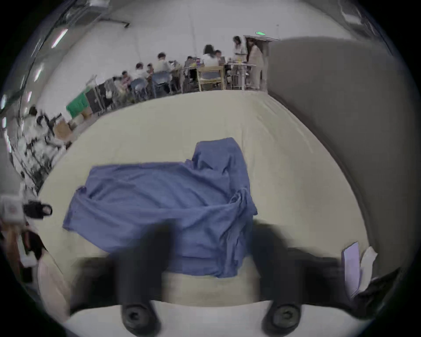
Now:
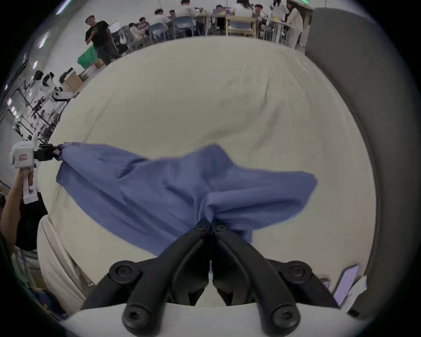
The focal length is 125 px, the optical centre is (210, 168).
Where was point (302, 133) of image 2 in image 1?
[274, 168]
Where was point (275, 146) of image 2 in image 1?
[257, 183]
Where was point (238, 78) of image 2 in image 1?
[222, 137]
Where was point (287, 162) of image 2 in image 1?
[267, 191]
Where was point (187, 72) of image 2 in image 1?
[181, 136]
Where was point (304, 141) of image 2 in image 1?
[276, 173]
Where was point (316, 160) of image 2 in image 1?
[288, 183]
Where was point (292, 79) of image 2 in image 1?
[261, 127]
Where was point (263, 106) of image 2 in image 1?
[243, 157]
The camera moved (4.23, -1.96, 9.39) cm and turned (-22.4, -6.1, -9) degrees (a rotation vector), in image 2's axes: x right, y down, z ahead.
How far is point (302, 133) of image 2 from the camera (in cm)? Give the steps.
In image 1: (274, 168)
Lens distortion: too large to triangulate
Depth ≈ 20.5 cm
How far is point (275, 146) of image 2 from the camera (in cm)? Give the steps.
In image 1: (257, 183)
Lens distortion: too large to triangulate
Depth ≈ 19.8 cm
